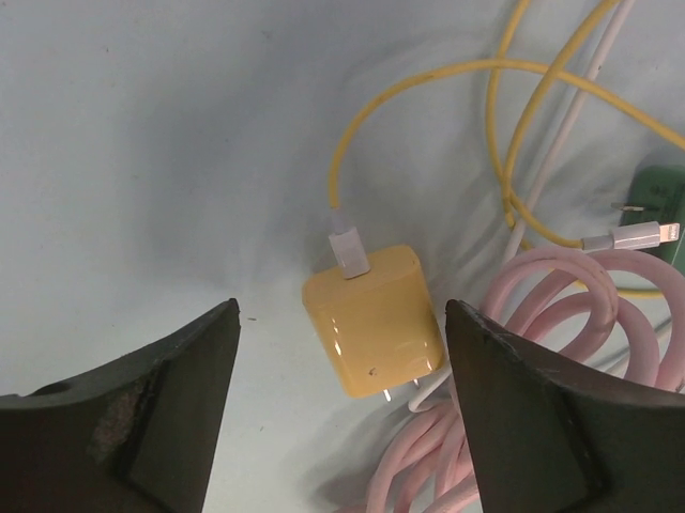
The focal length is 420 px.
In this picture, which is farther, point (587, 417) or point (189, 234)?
point (189, 234)

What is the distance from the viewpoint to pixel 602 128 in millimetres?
153

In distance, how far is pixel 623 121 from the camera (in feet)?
0.503

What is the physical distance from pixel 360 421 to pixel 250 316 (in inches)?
2.86

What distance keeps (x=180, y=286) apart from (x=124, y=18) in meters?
0.090

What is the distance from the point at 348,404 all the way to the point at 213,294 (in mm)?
78

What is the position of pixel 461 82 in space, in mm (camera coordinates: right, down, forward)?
(40, -61, 143)

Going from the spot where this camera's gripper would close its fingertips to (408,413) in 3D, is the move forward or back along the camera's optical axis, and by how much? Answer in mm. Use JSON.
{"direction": "forward", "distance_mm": 44}

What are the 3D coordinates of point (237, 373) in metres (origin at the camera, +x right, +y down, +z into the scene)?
(-0.046, 0.048, 0.175)

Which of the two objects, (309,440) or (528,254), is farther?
(309,440)

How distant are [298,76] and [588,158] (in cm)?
11.1

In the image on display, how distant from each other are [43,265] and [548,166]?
189 mm

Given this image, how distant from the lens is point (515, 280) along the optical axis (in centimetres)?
13.3

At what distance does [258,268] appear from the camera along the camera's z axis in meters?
0.159

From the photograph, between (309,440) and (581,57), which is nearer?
(581,57)

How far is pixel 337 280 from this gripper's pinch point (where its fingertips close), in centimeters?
1.1

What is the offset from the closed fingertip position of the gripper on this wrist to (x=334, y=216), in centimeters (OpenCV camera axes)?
(-0.2, -3.4, 0.5)

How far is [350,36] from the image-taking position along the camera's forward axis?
0.134 metres

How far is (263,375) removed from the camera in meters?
0.177

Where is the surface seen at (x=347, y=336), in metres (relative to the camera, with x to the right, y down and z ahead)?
(0.000, 0.026, 0.142)

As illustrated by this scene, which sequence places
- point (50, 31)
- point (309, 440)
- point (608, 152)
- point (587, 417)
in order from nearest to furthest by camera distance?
point (587, 417) → point (50, 31) → point (608, 152) → point (309, 440)

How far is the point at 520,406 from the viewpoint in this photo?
0.084 m

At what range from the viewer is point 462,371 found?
0.412 ft

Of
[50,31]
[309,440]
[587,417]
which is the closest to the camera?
[587,417]

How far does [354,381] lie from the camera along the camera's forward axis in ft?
0.490

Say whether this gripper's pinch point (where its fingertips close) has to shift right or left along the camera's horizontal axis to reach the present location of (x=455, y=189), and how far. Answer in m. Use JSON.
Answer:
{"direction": "right", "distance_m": 0.043}

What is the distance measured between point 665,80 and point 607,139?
0.089 feet
